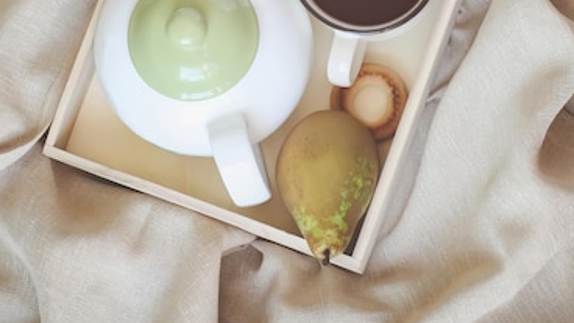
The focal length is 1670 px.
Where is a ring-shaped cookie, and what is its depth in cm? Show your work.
Location: (373, 85)
Opposite edges: (334, 86), (400, 114)
Apparent size = √((400 − 334)² + (114 − 86)²) = 72 px
Actual size ≈ 4.5 cm
Depth = focal length × actual size ÷ apparent size = 1670 × 4.5 ÷ 72 = 104.4 cm
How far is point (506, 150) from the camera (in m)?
1.03
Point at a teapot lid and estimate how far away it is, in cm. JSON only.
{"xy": [192, 35], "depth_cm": 97.9}
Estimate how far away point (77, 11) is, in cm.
109.9
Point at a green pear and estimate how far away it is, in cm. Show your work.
Location: (328, 178)
Opposite edges: (323, 262), (331, 111)
Apparent size = √((331 − 323)² + (262 − 111)²) = 151 px
Actual size ≈ 9.2 cm
Depth = focal length × actual size ÷ apparent size = 1670 × 9.2 ÷ 151 = 101.7 cm
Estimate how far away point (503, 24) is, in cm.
104.0
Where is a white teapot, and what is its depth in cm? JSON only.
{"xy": [200, 44], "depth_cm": 98.9}
